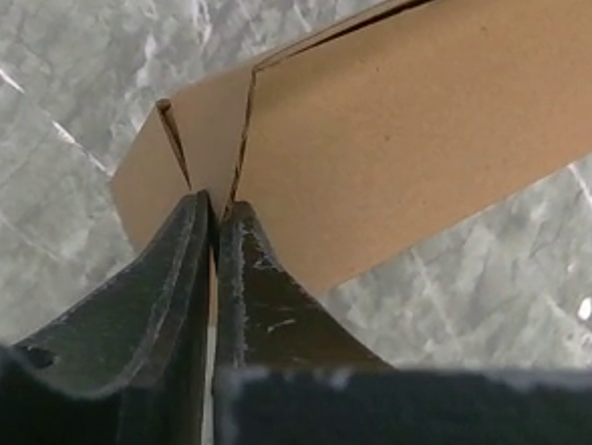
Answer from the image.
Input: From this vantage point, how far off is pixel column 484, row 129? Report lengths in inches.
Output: 7 inches
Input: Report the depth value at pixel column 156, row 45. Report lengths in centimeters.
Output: 26 centimeters
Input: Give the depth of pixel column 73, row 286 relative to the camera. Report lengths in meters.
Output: 0.24 meters
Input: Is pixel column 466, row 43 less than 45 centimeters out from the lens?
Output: Yes
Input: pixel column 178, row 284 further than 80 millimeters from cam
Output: Yes
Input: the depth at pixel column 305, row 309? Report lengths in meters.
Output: 0.09 meters
